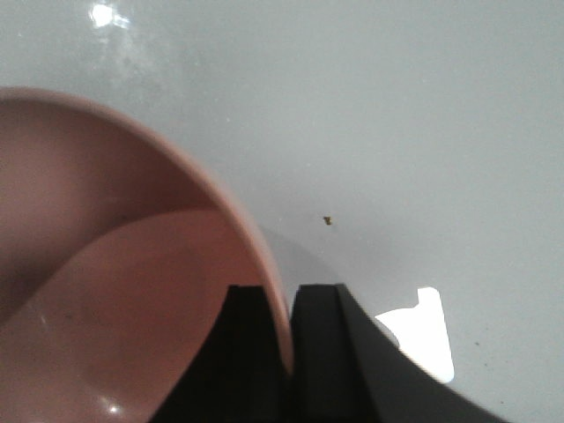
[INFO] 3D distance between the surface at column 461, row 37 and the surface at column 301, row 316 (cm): 15
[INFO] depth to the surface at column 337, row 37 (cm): 19
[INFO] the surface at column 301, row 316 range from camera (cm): 9
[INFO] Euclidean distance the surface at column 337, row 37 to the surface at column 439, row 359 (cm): 14
